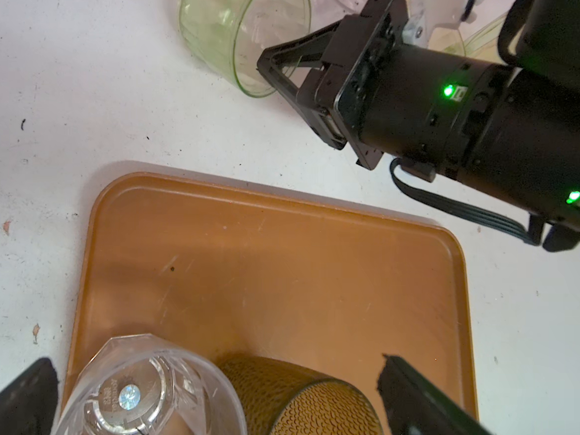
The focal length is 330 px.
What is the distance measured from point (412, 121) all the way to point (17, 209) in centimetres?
23.6

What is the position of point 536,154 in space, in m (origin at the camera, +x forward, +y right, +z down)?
(0.165, 0.100, -0.026)

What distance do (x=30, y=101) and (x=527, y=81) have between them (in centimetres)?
27.5

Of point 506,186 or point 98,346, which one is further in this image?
point 98,346

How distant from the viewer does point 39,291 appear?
0.601 ft

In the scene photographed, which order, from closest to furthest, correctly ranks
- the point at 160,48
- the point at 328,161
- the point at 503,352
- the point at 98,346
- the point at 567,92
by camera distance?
the point at 567,92
the point at 98,346
the point at 160,48
the point at 328,161
the point at 503,352

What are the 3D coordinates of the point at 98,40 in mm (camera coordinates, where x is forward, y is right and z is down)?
(217, -142, -124)

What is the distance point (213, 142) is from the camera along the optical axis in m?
0.264

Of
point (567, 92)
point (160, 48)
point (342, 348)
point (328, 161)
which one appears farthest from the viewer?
point (328, 161)

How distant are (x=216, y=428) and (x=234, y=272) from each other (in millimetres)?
106

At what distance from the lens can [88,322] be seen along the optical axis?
19.5cm

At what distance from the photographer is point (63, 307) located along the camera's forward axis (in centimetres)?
19.1

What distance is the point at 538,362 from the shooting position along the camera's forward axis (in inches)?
19.24

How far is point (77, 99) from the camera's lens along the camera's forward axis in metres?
0.205

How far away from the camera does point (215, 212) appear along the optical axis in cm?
25.5

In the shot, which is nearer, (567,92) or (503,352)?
(567,92)

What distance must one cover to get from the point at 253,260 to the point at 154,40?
0.606ft

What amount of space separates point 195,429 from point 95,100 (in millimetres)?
209

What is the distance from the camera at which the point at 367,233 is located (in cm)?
34.8

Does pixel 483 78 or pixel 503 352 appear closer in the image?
pixel 483 78

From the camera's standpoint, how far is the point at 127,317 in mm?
210

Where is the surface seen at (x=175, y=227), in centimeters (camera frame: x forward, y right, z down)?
(23.5, -8.5, 0.7)

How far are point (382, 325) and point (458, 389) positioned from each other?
11.7cm
